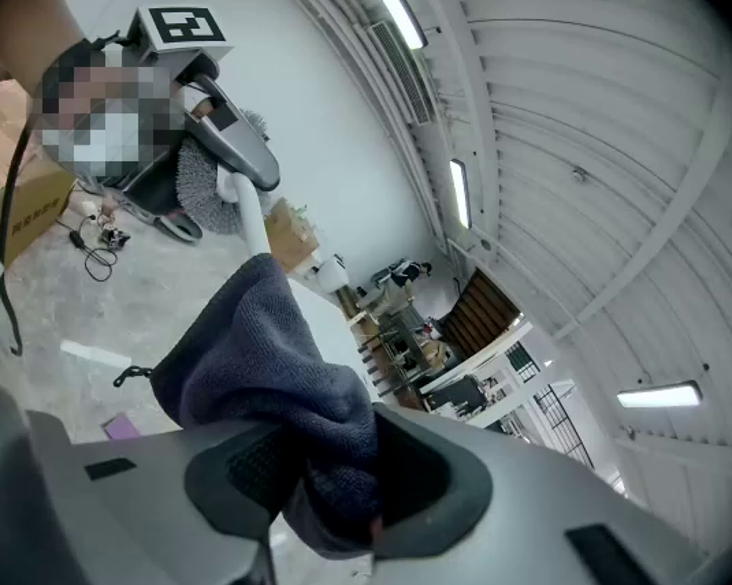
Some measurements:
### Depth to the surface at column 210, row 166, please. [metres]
It's 0.12 m away.

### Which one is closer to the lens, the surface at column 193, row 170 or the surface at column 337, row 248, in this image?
Looks like the surface at column 193, row 170.

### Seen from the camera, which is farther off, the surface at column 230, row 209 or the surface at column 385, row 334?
Farther: the surface at column 385, row 334

